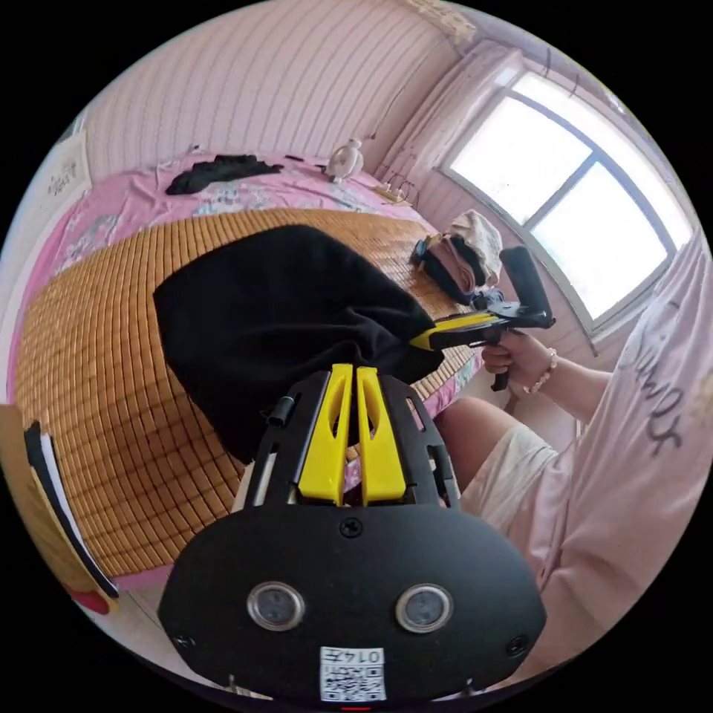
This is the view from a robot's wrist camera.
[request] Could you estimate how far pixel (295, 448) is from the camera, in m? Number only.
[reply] 0.071
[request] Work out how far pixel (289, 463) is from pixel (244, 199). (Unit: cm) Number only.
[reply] 102.9
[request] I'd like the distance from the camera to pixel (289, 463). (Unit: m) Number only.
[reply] 0.066
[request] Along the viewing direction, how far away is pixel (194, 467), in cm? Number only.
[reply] 25.6
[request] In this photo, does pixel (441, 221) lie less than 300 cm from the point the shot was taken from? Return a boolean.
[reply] true
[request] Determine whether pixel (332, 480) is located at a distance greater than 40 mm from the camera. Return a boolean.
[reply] true
